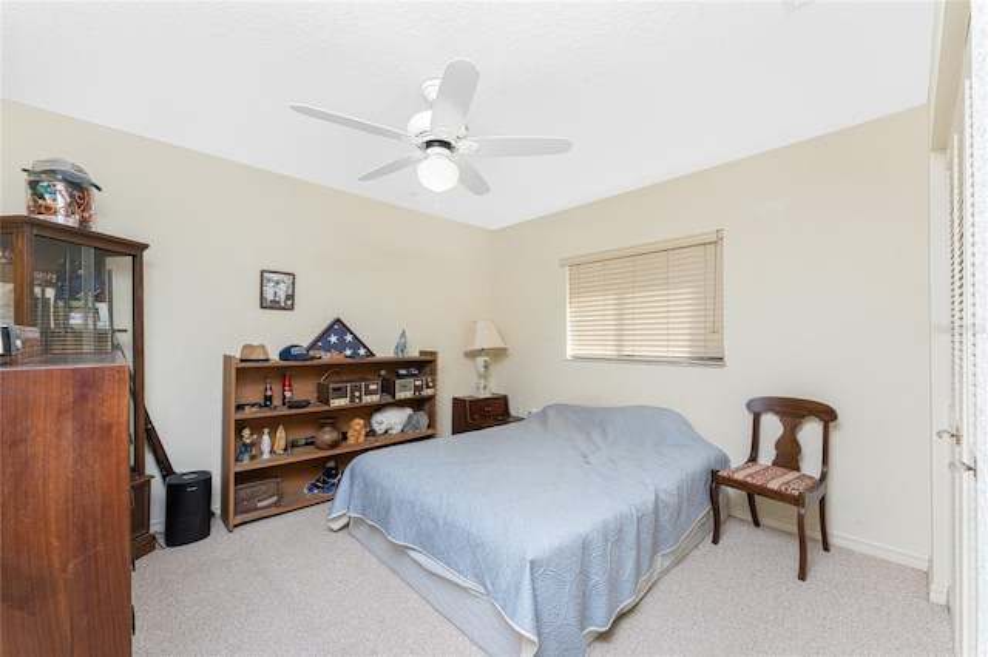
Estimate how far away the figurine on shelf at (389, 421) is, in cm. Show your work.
Edge pixels: (372, 415), (413, 412)
Physical size ≈ 34.9 cm
Apparent size = √((413 - 372)² + (415 - 412)²) = 41 px
Focal length ≈ 420 px
Distance = focal length × physical size / apparent size = 420 × 34.9 / 41 = 357.5 cm
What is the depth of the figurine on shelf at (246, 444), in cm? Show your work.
Edge pixels: (248, 426), (243, 462)
Physical size ≈ 25.5 cm
Apparent size = √((248 - 243)² + (462 - 426)²) = 36 px
Distance = focal length × physical size / apparent size = 420 × 25.5 / 36 = 297.5 cm
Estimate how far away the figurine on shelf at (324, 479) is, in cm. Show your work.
Edge pixels: (335, 461), (307, 493)
Physical size ≈ 33.4 cm
Apparent size = √((335 - 307)² + (493 - 461)²) = 43 px
Distance = focal length × physical size / apparent size = 420 × 33.4 / 43 = 326.2 cm
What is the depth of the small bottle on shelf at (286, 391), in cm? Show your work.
Edge pixels: (287, 371), (287, 405)
Physical size ≈ 25.0 cm
Apparent size = 405 - 371 = 34 px
Distance = focal length × physical size / apparent size = 420 × 25.0 / 34 = 308.8 cm
